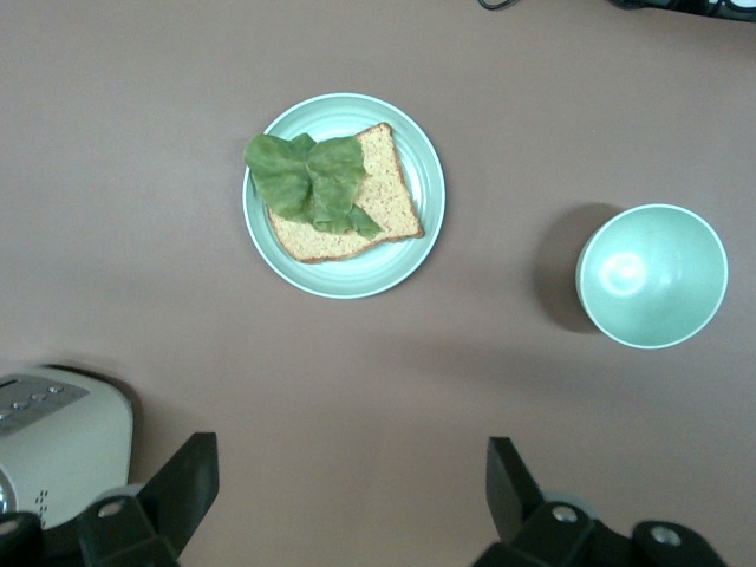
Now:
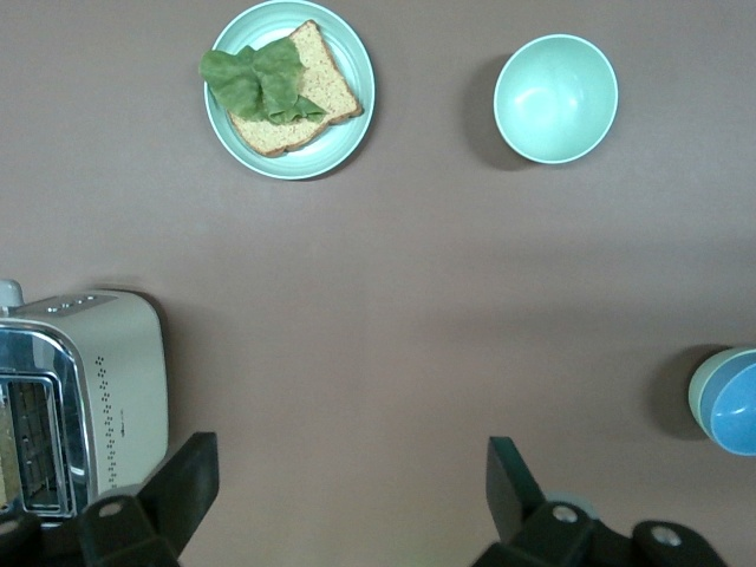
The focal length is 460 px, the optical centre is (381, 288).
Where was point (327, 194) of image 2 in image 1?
[361, 316]
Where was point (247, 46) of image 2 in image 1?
[305, 134]
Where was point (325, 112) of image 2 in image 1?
[380, 229]
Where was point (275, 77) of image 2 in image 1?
[331, 181]
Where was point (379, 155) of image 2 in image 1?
[431, 285]
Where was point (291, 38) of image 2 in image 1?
[358, 138]
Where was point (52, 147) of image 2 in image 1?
[54, 197]
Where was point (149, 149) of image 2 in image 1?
[166, 223]
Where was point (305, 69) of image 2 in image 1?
[367, 175]
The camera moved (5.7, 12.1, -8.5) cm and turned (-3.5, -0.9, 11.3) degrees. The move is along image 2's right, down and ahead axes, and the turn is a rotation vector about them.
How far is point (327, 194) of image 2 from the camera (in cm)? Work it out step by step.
Same point in image 1: (361, 316)
Lens distortion: small
Corrected for the turn = (361, 316) rotated by (3.5, 0.9, -11.3) degrees = (371, 291)
Disparity in y = 291 - 194 = 97 px
Pixels from centre = 291 - 288 = 3 px
Depth = (focal length * move down - pixels from centre * move ahead) / disparity = (460 * 12.1 - 3 * (-8.5)) / 97 = (5566 - (-25.5)) / 97 = 5591.5 / 97 = 57.6 cm
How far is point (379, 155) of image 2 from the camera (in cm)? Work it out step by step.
Same point in image 1: (431, 285)
Lens distortion: small
Corrected for the turn = (431, 285) rotated by (3.5, 0.9, -11.3) degrees = (434, 246)
Disparity in y = 246 - 155 = 91 px
Pixels from centre = 246 - 288 = -42 px
Depth = (focal length * move down - pixels from centre * move ahead) / disparity = (460 * 12.1 - (-42) * (-8.5)) / 91 = (5566 - 357) / 91 = 5209 / 91 = 57.2 cm
